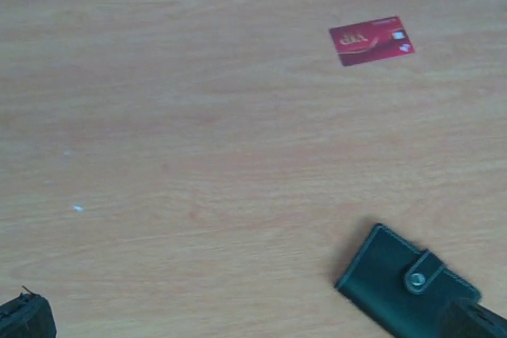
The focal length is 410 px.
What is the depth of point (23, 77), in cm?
44.4
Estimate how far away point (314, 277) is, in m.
0.37
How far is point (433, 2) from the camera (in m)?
0.48
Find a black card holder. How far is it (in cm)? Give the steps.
Position in the image: (398, 283)
Endpoints: (382, 325), (436, 257)
Size in the image = sqrt((436 - 382)^2 + (325 - 257)^2) = 87 px
Actual size ≈ 7.5 cm
Distance = focal length * actual size / size in the image = 410 * 7.5 / 87 = 35.3 cm
